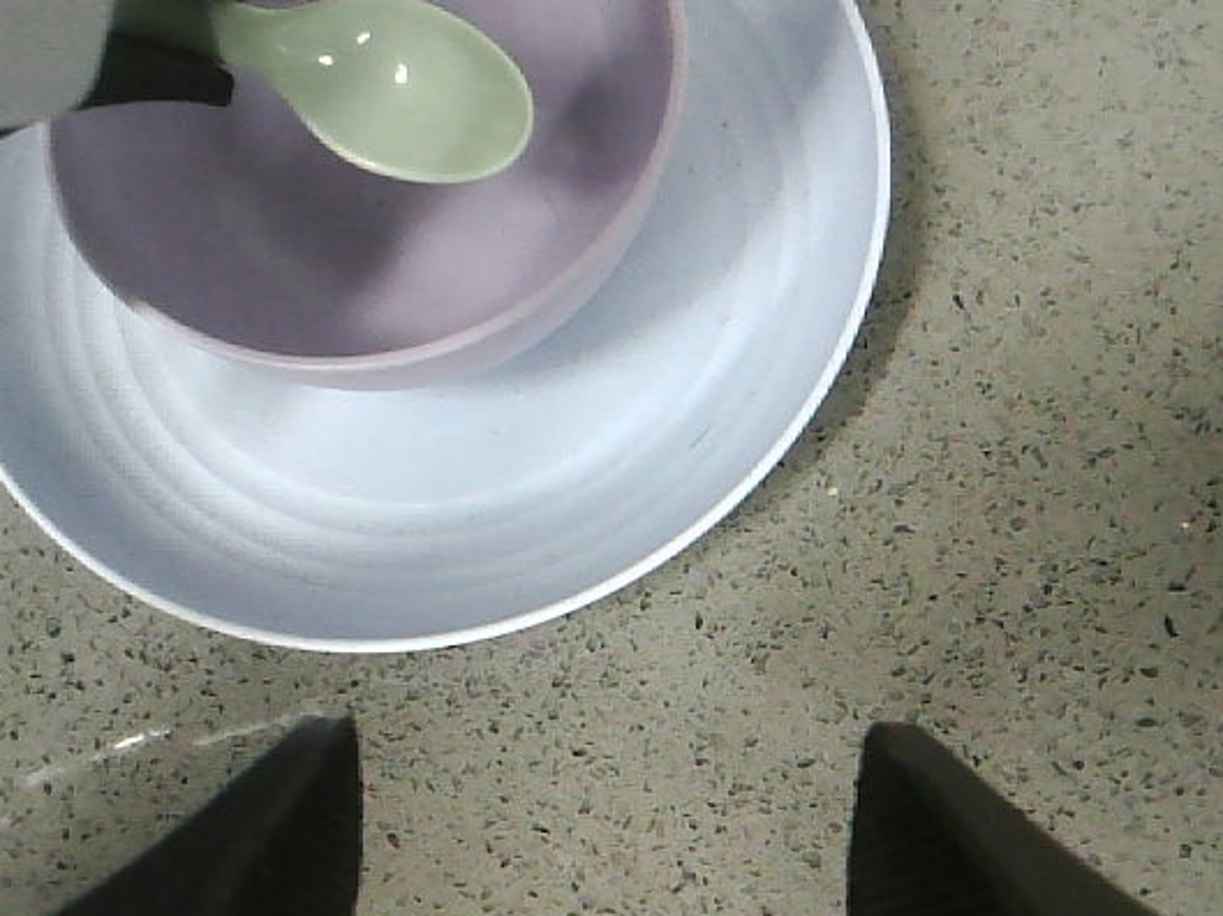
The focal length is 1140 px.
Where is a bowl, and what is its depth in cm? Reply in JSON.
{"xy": [308, 267], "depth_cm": 27.5}
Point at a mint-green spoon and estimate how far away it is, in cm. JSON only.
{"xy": [396, 82], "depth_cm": 22.1}
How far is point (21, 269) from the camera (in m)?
0.278
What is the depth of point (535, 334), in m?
0.225
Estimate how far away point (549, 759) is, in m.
0.255
